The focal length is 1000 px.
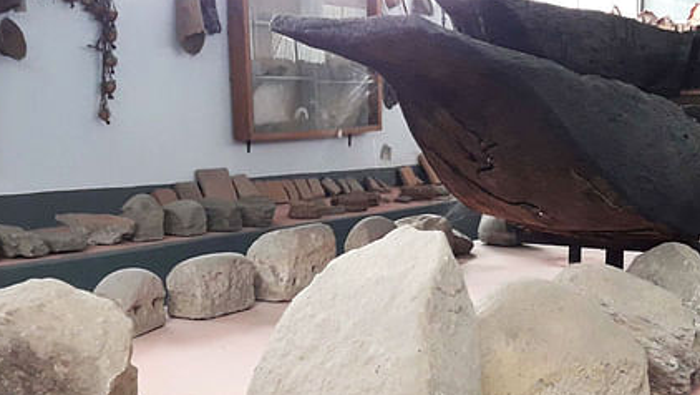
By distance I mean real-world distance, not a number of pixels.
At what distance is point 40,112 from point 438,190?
403 cm

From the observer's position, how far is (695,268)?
306cm

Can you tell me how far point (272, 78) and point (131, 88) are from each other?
155 centimetres

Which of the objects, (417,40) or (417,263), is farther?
(417,40)

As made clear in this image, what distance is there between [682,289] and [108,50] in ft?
16.7

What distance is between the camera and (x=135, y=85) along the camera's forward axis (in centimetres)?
743

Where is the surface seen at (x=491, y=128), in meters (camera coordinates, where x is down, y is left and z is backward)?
(-0.22, -0.45, -3.21)

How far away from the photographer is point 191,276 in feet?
12.5

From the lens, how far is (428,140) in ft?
11.5

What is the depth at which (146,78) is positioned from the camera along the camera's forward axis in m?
7.53

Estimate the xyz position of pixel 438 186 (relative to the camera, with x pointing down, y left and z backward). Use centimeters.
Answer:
(-10, -85, -966)

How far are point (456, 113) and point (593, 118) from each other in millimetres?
423

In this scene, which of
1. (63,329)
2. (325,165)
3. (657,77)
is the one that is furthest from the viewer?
(325,165)

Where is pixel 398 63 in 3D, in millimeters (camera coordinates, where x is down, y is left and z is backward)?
(-378, -139, -2878)

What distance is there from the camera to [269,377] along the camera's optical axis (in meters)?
1.82

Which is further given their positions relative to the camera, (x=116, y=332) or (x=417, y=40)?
(x=417, y=40)

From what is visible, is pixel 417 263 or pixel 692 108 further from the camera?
pixel 692 108

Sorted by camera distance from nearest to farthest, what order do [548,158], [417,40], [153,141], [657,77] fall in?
[417,40], [548,158], [657,77], [153,141]

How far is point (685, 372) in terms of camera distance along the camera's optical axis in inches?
98.7

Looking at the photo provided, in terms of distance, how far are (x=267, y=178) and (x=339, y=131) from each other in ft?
3.55

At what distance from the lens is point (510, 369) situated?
2113mm

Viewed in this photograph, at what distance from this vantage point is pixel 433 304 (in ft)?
5.77

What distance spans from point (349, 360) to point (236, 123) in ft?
22.2
